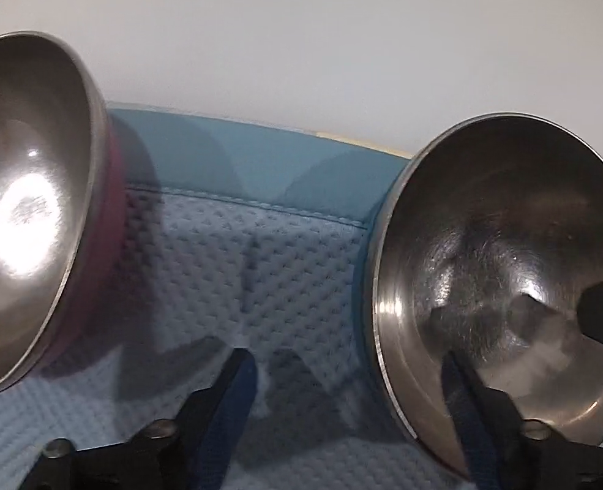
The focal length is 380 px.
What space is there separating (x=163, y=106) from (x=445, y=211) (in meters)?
0.118

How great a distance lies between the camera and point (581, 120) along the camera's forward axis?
6.94 inches

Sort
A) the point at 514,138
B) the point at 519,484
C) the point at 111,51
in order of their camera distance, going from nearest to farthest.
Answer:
the point at 519,484 → the point at 514,138 → the point at 111,51

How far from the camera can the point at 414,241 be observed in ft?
0.379

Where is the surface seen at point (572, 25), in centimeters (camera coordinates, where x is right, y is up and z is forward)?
(20.4, 17.8, 20.3)

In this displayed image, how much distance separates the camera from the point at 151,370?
11.5cm

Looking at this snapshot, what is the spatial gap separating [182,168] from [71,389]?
89 millimetres

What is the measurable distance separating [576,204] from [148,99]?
0.172 m

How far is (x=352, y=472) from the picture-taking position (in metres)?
0.115

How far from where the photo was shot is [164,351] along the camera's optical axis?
11.7cm

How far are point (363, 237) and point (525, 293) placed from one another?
2.47 inches

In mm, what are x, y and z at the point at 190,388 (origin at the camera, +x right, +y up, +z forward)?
(-38, -47, 116)

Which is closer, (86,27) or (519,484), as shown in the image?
(519,484)

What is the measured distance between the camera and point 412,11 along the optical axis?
0.174m

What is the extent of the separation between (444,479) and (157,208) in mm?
146

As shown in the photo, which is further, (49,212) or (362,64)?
(362,64)

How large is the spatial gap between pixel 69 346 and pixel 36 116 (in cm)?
7.9

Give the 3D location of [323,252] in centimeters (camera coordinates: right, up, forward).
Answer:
(0.8, -0.2, 13.0)

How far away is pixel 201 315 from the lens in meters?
0.121

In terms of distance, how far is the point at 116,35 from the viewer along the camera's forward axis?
152 millimetres

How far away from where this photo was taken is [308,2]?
167 millimetres

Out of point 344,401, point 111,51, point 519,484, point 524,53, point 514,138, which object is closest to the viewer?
point 519,484

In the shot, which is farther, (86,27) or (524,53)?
(524,53)
